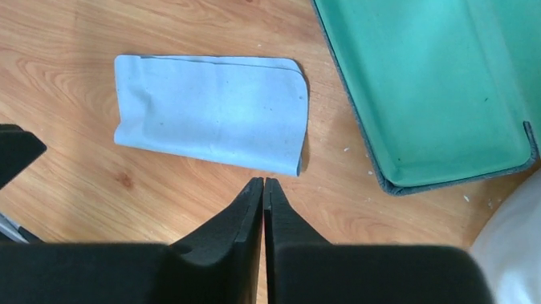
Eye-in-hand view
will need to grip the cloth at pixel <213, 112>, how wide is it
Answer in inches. Roughly 2.6 in
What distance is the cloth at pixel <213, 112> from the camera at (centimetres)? Roughly 21.8 cm
